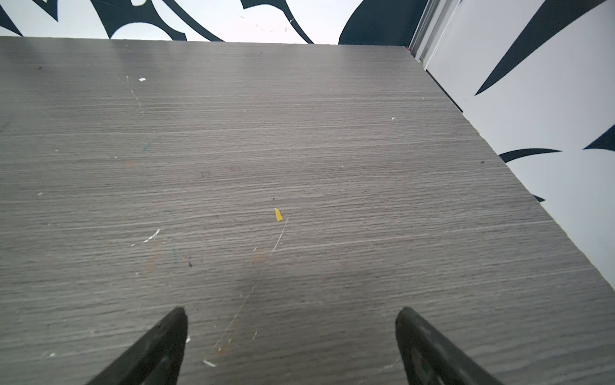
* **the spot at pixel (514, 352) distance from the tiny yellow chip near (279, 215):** 17.0 centimetres
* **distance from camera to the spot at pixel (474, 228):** 18.2 centimetres
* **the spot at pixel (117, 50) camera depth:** 31.2 centimetres
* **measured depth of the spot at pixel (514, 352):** 13.2 centimetres
